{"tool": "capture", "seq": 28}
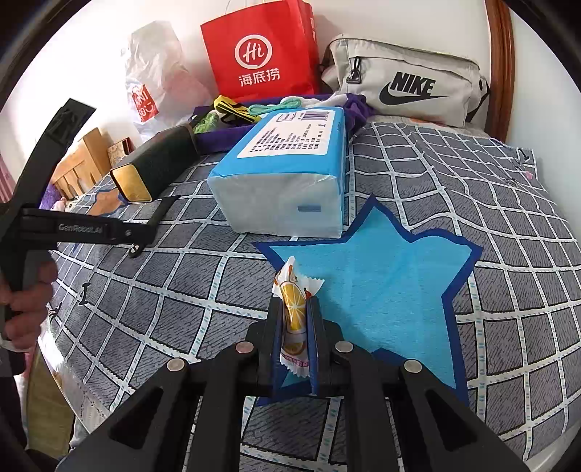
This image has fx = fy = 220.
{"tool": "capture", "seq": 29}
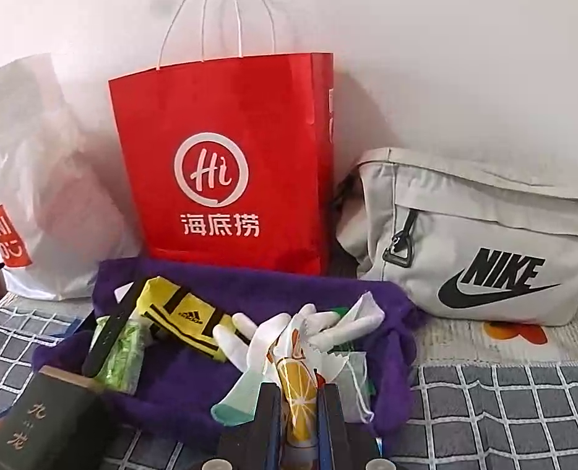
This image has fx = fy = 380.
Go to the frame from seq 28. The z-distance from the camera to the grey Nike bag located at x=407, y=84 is 11.8 in.
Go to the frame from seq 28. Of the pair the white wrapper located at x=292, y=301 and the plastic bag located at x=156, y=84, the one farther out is the plastic bag.
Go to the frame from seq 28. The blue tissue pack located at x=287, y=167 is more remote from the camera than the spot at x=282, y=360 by 0.9 in.
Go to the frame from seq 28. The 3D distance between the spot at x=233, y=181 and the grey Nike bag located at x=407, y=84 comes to 15.7 in.
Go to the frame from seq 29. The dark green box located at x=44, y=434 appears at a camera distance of 8.4 in.
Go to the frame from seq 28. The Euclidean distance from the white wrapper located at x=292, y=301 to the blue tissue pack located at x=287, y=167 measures 3.0 in.
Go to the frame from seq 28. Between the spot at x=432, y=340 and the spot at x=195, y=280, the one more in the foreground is the spot at x=432, y=340.
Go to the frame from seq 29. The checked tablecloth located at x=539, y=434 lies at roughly 10.0 in from the camera.
